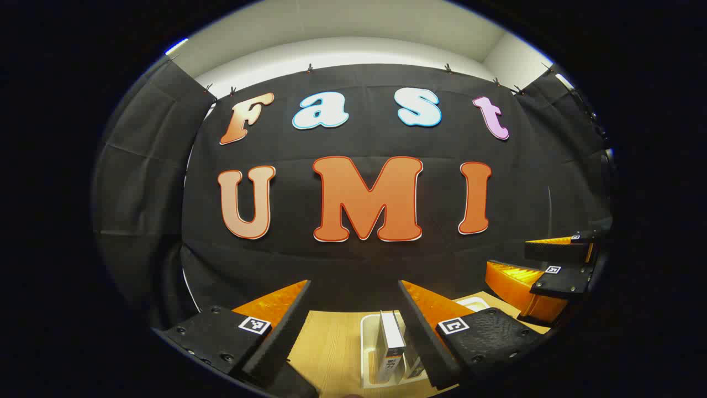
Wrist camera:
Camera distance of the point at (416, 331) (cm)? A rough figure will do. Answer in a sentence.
The camera is 7 centimetres from the point at (416, 331).

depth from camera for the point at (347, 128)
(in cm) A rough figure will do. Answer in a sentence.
The point at (347, 128) sits about 62 centimetres away.

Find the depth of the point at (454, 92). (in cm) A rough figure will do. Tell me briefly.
Depth: 59 centimetres.

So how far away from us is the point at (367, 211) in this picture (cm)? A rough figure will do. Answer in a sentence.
It's 58 centimetres away.

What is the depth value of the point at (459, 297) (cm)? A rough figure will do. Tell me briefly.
58 centimetres.

